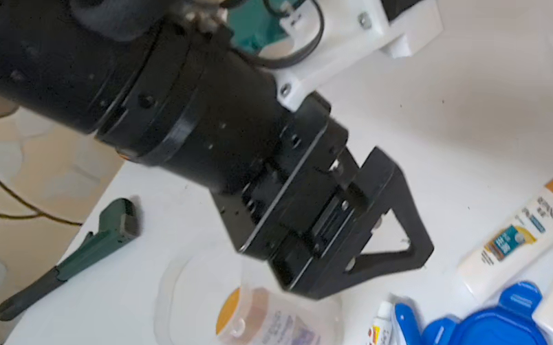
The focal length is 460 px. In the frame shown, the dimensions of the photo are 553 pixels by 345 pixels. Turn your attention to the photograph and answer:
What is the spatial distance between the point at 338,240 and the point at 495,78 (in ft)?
1.083

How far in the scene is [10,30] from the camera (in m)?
0.178

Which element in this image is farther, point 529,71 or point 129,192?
point 129,192

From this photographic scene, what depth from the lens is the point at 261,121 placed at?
0.690 ft

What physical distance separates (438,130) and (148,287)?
380 mm

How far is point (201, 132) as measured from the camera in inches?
8.00

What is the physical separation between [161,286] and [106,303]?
89 mm

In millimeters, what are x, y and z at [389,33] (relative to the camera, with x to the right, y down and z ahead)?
(52, -59, 207)

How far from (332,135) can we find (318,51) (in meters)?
0.037

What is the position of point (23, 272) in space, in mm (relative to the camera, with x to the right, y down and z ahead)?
(-333, 133, 780)

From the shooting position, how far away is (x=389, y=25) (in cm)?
20.5

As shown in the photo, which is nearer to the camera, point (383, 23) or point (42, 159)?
point (383, 23)

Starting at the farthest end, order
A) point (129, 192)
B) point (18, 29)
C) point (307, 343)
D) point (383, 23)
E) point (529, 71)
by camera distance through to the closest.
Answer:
point (129, 192), point (529, 71), point (307, 343), point (383, 23), point (18, 29)

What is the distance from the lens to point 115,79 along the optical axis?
0.626 feet

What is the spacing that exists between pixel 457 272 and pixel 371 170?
20.9 centimetres

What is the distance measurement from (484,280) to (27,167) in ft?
2.082

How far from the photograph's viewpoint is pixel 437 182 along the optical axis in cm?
43.1

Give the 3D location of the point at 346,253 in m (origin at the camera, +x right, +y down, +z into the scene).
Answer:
(0.034, 0.035, 0.216)

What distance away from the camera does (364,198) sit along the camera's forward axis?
0.212m

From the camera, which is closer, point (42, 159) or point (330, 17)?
point (330, 17)

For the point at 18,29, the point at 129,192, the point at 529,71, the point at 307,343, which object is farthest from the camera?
the point at 129,192

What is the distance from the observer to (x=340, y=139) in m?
0.205

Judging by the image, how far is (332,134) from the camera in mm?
203
